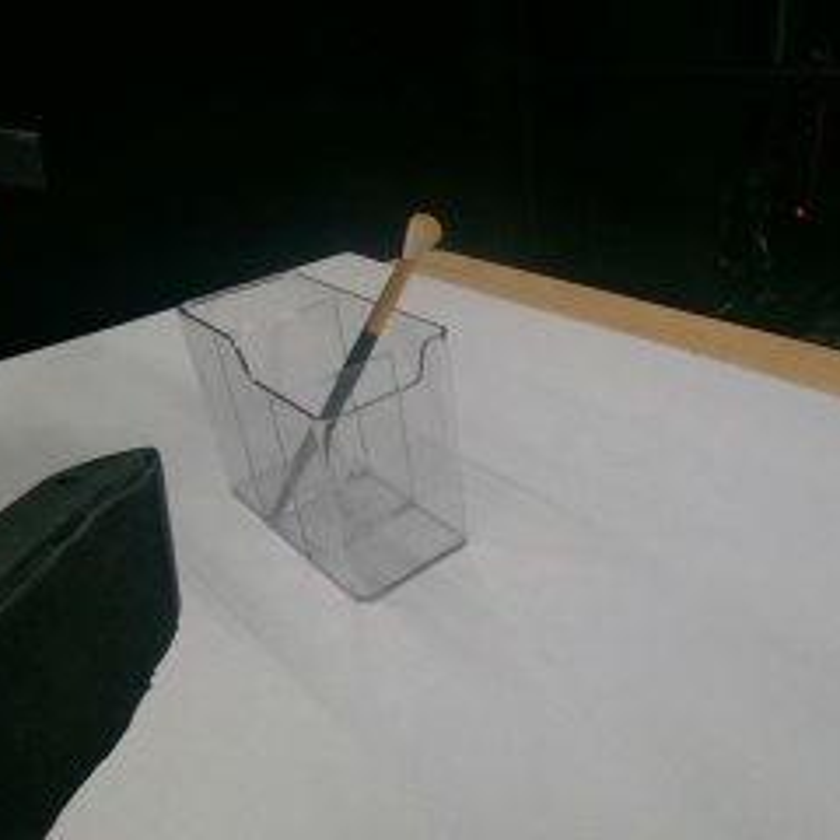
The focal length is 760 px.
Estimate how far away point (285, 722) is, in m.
0.263
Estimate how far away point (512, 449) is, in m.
0.408
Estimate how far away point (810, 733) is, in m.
0.244
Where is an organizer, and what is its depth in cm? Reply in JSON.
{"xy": [330, 449], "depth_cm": 27.5}
